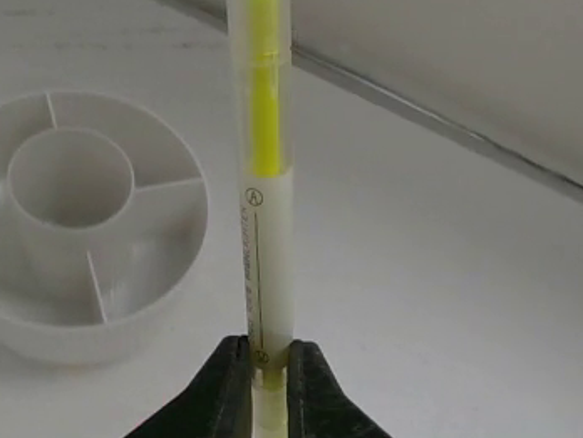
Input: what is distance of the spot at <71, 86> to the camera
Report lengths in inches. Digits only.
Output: 19.8
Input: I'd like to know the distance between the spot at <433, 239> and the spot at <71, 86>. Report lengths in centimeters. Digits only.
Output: 30.0
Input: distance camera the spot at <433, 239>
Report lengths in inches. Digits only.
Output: 20.3
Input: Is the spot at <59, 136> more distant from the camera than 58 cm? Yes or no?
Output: no
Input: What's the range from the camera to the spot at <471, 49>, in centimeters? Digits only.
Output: 52.9
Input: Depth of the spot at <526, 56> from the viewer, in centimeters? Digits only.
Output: 51.5
